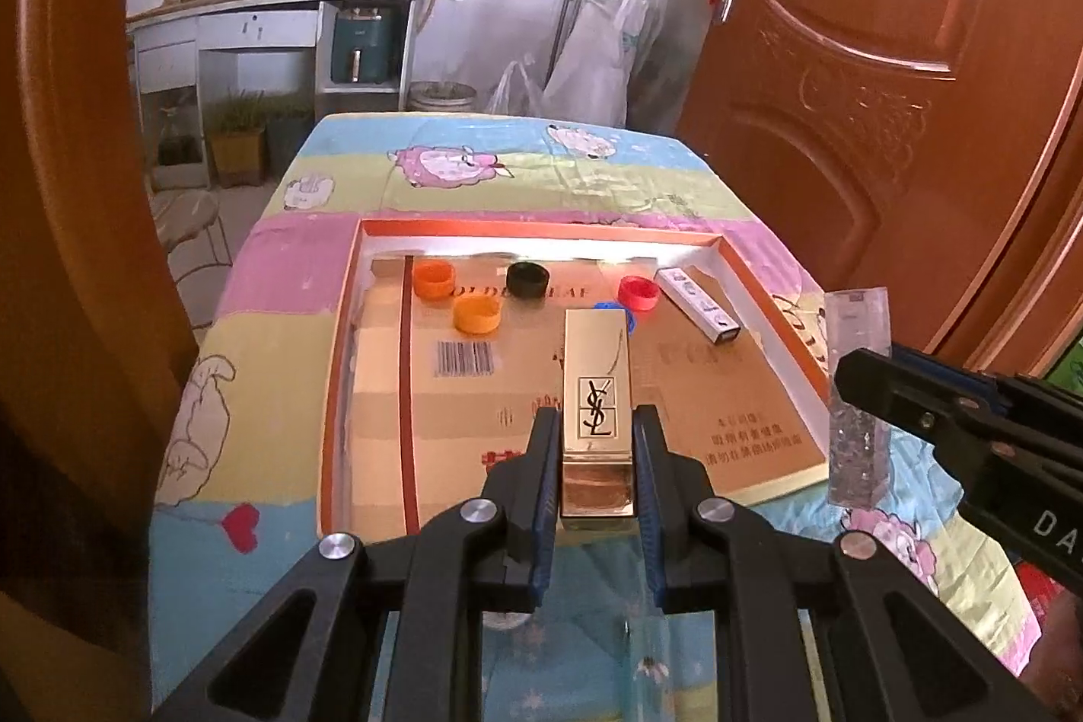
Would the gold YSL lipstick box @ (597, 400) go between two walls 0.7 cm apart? No
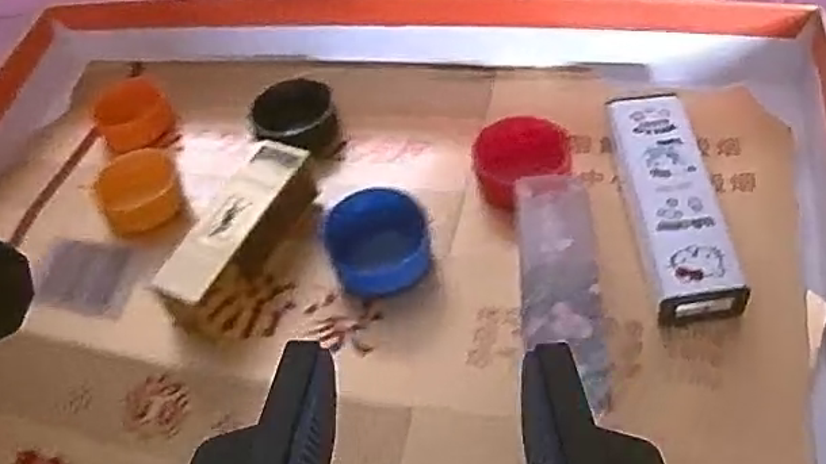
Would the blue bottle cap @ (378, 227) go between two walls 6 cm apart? Yes
